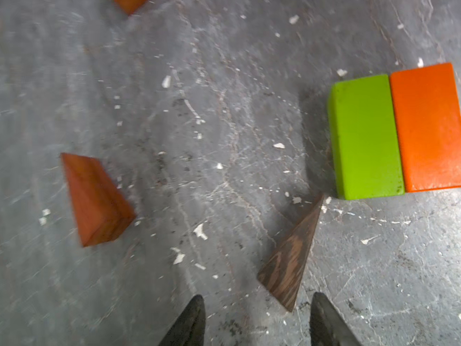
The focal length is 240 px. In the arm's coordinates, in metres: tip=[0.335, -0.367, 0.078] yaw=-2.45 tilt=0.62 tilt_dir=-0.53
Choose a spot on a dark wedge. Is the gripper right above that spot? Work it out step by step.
Dark wedge: at (289, 256)
Where the gripper would land: (271, 283)
Gap right in the image ~ 0.010 m
Gap up in the image ~ 0.014 m
Image right, in the arm's axes = (cos(yaw), sin(yaw)) = (cos(-2.45), sin(-2.45)) = (-0.770, -0.638)
Image up, in the arm's axes = (-sin(yaw), cos(yaw)) = (0.638, -0.770)
Move = gap right * image right + gap up * image up = 0.010 * (-0.770, -0.638) + 0.014 * (0.638, -0.770) = (0.001, -0.017) m
Target = tip + move = (0.335, -0.367) + (0.001, -0.017) = (0.336, -0.384) m
Length of the move = sqrt(0.001**2 + (-0.017)**2) = 0.017 m
Lined up (within 0.02 m)? 0.017 < 0.02, so yes
